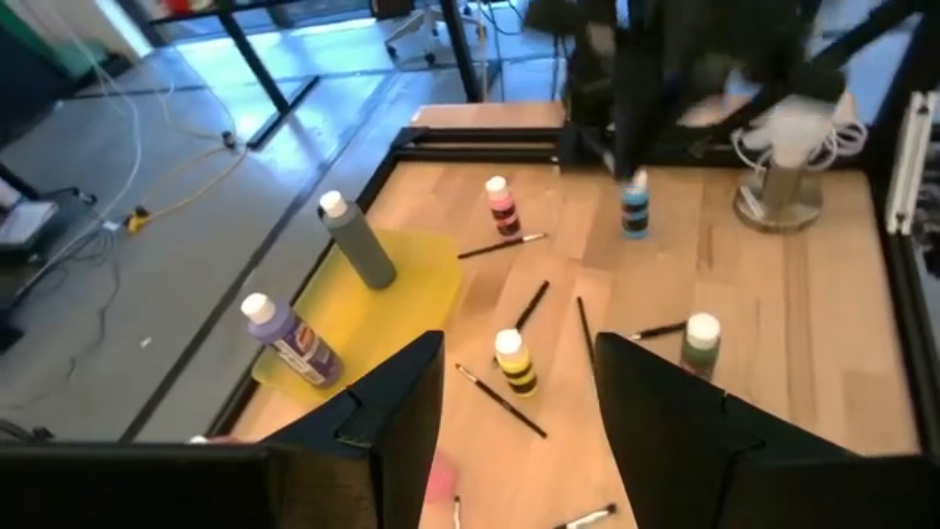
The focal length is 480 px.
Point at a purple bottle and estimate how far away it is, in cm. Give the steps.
Position in the image: (279, 328)
Endpoints: (279, 353), (304, 323)
Size in the image = √((304 - 279)² + (353 - 323)²) = 39 px
Actual size ≈ 4.3 cm
Depth = focal length × actual size / size in the image = 480 × 4.3 / 39 = 52.9 cm
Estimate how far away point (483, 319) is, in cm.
61.9
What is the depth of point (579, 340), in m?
0.56
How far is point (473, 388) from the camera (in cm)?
56.1
